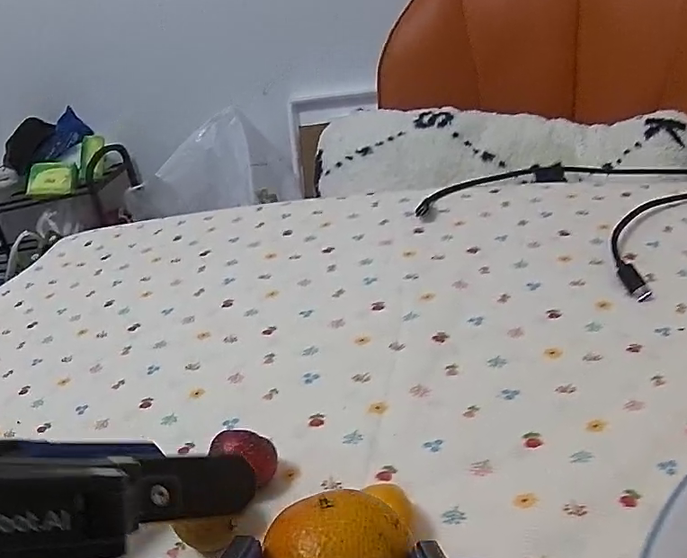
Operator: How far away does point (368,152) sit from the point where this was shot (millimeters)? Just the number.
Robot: 808
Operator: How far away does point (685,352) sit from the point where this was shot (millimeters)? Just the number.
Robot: 265
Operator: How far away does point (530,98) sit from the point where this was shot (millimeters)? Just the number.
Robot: 826
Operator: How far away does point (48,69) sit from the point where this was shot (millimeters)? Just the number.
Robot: 1791
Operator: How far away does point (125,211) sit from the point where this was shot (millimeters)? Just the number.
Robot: 1837
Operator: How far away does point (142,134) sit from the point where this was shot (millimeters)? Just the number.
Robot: 1845
